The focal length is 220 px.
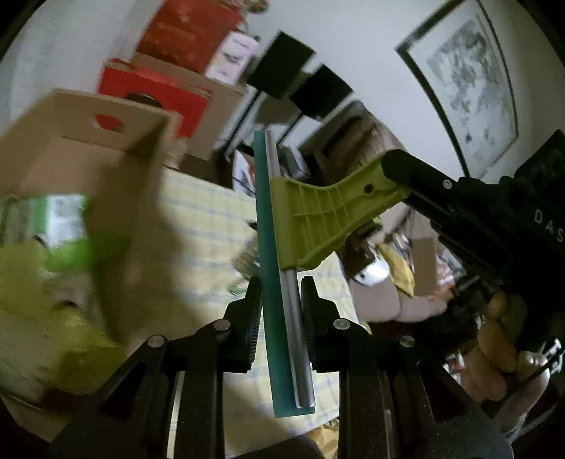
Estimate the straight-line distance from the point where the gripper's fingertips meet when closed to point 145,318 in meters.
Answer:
0.151

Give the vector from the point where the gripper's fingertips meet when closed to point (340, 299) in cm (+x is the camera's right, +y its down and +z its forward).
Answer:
(11.0, 9.9, 24.5)

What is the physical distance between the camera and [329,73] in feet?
2.236

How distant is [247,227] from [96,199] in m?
0.232

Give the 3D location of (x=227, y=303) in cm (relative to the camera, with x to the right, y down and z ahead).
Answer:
(-6.4, 9.1, 24.5)

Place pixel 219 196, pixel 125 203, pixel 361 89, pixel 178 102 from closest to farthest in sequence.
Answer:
pixel 125 203 → pixel 219 196 → pixel 178 102 → pixel 361 89

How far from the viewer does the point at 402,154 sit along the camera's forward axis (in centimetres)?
9.9

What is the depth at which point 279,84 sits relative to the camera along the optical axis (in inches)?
23.88

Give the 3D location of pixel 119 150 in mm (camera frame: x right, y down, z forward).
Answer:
(-249, -119, 253)

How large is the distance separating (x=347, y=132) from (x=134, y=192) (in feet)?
3.285

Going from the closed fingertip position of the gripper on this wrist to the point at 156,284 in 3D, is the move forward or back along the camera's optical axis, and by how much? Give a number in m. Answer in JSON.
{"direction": "forward", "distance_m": 0.072}

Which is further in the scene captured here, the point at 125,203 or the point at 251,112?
the point at 251,112

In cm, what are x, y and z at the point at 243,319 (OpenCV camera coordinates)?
(-1.6, 3.8, 8.4)

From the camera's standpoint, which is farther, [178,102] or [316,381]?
[178,102]

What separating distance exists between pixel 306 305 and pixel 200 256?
7.91 inches

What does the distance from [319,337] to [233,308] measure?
41 millimetres

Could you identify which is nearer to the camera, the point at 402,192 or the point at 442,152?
the point at 402,192

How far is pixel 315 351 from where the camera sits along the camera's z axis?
7.0cm

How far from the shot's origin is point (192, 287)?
22.9 cm

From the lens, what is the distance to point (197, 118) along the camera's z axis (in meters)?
0.465

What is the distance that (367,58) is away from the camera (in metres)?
0.733

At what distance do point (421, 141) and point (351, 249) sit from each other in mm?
1089

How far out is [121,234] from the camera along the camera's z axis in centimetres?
19.9

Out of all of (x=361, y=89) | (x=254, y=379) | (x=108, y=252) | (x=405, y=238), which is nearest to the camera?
(x=108, y=252)

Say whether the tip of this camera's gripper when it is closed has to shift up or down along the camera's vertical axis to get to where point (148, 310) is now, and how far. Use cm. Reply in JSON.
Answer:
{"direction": "down", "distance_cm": 4.9}

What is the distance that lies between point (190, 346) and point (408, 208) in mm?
1490

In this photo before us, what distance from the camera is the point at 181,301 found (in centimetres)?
20.9
